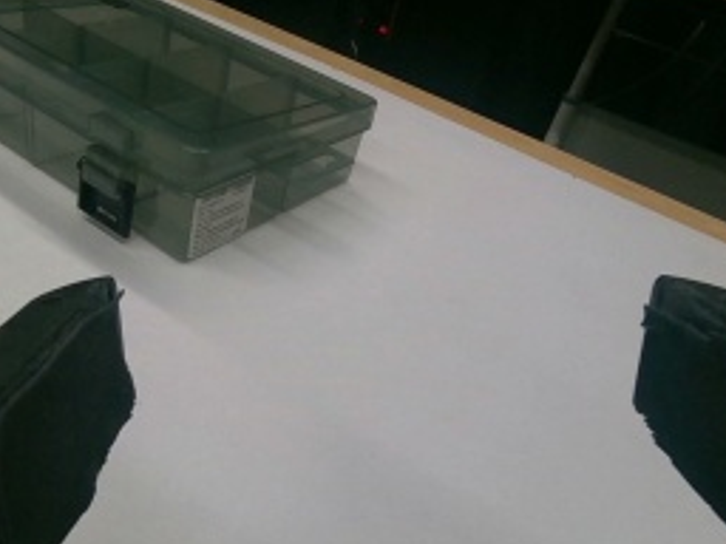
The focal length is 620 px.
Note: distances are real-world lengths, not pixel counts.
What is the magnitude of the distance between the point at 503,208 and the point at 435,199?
43 millimetres

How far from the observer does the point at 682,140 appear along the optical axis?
1.67 m

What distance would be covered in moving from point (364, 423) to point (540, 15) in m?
1.70

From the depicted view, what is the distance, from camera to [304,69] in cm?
33.4

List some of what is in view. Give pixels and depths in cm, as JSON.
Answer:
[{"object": "box", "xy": [129, 103], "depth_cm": 23.2}]

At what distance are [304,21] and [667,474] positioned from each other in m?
1.59

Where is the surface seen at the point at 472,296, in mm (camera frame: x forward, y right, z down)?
(282, 49, 11)

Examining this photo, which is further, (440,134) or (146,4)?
(440,134)

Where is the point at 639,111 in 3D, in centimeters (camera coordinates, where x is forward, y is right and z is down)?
(172.0, 75.0, -43.7)

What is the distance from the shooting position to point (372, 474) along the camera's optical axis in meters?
0.19

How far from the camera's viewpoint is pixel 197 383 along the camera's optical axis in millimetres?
197

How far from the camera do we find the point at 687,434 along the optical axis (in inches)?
3.29

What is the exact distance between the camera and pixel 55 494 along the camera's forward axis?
0.224ft

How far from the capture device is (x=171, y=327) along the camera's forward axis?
214 mm

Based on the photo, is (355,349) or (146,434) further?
(355,349)

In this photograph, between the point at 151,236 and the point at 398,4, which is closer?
the point at 151,236

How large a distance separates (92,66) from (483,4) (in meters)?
1.57

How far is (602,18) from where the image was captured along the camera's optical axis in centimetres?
153.5
